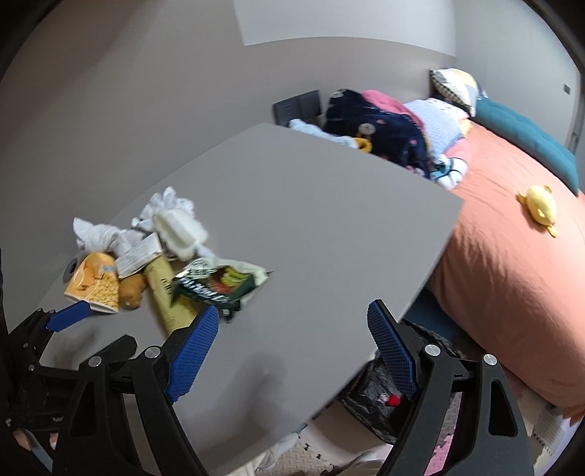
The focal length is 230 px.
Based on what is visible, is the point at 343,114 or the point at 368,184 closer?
the point at 368,184

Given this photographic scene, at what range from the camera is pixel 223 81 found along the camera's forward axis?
1.258 feet

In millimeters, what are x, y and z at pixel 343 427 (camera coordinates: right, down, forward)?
(192, 692, 641)

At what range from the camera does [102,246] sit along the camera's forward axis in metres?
0.265

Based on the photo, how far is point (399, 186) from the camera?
29.5 cm

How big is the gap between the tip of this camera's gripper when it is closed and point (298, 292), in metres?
0.091

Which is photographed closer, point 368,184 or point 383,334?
point 383,334

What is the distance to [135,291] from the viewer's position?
0.220 meters

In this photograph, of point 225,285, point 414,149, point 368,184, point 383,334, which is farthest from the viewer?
point 414,149

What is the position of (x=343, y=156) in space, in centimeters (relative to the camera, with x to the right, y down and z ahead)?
(8.7, -15.5, 36.0)

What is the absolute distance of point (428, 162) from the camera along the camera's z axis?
62.5cm

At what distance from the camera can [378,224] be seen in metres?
0.257

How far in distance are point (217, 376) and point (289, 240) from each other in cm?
16.8

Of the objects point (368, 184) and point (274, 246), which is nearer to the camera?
point (274, 246)

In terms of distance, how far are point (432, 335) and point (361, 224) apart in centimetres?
60.8

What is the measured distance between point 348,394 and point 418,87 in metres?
1.606

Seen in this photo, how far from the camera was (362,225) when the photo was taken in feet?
0.855

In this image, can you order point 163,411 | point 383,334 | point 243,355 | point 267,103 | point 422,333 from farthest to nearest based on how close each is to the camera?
point 422,333 → point 267,103 → point 243,355 → point 383,334 → point 163,411

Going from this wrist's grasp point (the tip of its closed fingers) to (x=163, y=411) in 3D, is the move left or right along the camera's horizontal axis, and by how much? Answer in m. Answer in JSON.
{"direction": "left", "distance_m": 0.039}

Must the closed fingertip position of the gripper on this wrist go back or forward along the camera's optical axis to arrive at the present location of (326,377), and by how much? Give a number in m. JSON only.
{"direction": "forward", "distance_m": 0.036}

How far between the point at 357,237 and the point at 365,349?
12.6cm

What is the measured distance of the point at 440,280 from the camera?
2.275 ft

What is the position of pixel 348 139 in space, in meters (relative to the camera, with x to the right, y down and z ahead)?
(0.124, -0.238, 0.450)

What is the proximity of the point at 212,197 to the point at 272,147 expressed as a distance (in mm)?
168

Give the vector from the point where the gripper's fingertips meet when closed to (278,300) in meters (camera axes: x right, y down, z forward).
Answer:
(-0.015, 0.016, 0.089)

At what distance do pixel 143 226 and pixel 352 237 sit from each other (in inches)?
11.91

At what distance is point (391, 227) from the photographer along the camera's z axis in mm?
251
